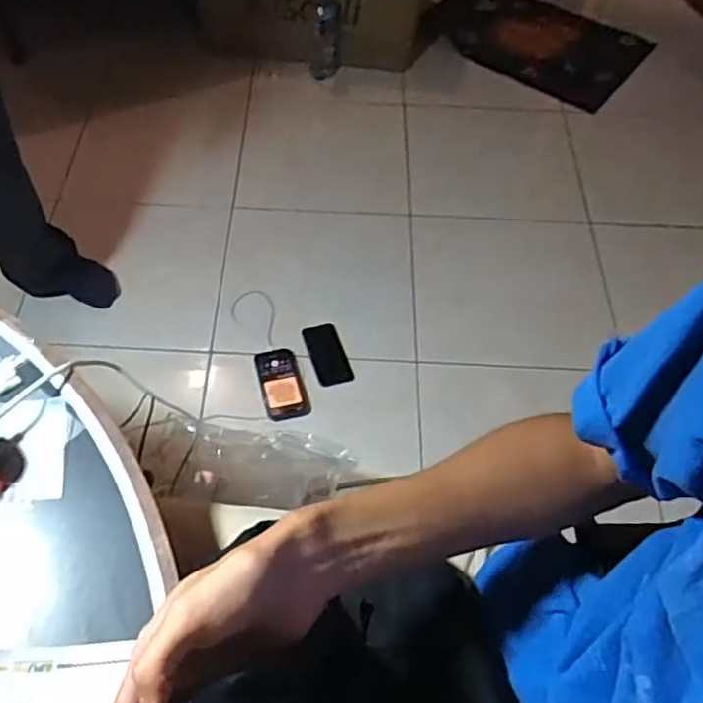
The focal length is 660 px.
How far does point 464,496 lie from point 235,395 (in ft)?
3.006

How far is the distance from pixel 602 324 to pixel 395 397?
0.606 m

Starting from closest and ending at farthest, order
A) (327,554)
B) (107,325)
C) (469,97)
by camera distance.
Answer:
(327,554) < (107,325) < (469,97)

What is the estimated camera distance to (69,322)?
50.60 inches

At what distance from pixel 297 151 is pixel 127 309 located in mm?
614

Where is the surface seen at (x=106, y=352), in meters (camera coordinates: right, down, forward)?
(-0.475, 0.004, 1.246)

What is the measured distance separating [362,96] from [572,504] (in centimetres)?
147.1

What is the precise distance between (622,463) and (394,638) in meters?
0.203

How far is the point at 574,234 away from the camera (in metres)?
1.531

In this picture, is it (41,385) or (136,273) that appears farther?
(136,273)

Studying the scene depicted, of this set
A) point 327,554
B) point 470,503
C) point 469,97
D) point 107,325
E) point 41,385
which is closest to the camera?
point 327,554

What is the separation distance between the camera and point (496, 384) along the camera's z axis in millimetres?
1285

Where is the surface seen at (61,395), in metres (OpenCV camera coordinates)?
(-0.256, 0.040, 0.563)

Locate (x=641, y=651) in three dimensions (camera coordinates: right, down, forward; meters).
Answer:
(0.178, 0.187, 0.417)

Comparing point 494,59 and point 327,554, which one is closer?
point 327,554

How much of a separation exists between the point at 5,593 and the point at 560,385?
3.442ft

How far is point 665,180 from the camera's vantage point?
1.736m

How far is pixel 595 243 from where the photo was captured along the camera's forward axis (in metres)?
1.535

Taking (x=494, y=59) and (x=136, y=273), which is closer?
(x=136, y=273)

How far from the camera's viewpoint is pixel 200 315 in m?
1.360

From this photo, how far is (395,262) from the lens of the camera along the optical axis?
1489mm

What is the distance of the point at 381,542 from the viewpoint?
0.404 meters

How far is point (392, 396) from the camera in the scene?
121.8cm
